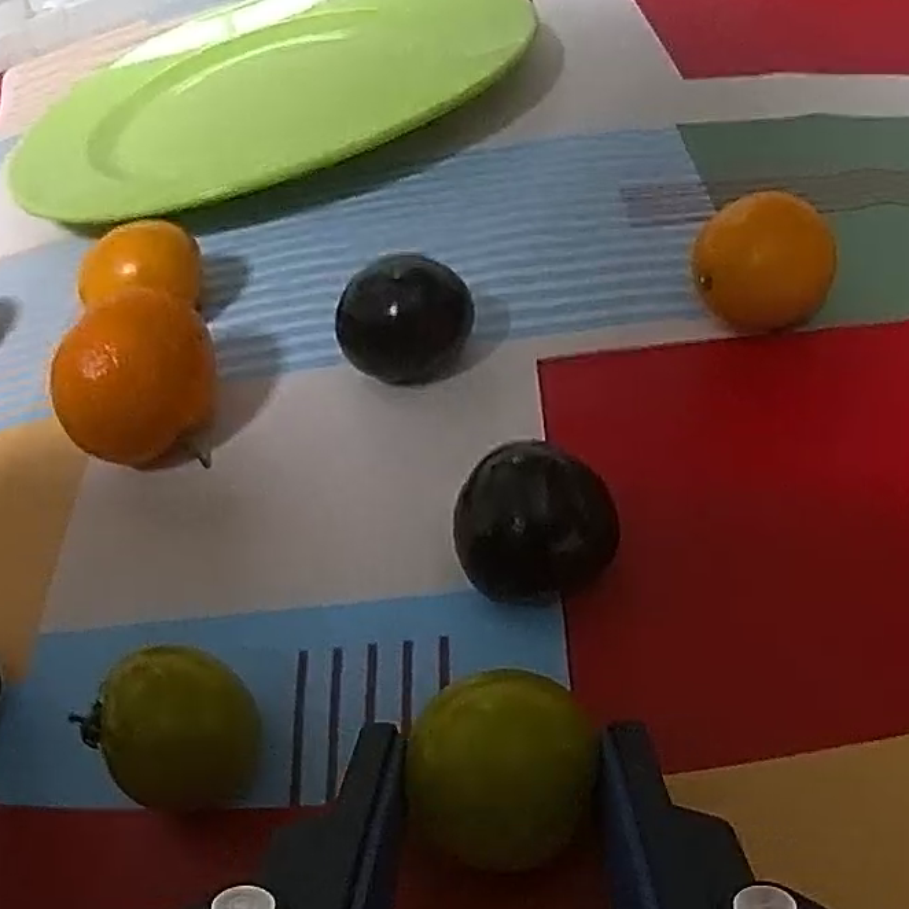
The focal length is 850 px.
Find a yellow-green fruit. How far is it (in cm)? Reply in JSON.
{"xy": [499, 761], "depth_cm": 10.6}
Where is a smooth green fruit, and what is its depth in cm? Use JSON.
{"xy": [170, 724], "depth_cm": 12.2}
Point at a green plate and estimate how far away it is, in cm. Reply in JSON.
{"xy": [262, 91], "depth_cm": 30.8}
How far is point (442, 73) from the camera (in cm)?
27.3
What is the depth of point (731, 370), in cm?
18.1
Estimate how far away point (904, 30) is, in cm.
29.8
